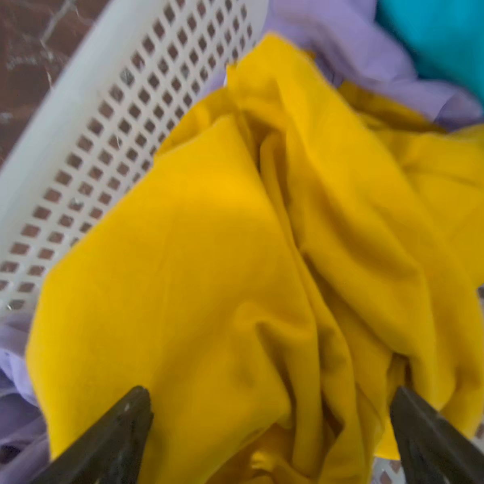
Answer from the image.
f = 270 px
To hide the part of the white perforated laundry basket at (125, 138), which half of the photo should you cover, the right or left?
Answer:
left
If this photo were flipped top-to-bottom, on which side of centre would the lavender t-shirt at (351, 42) be: right or left?
Answer:
right
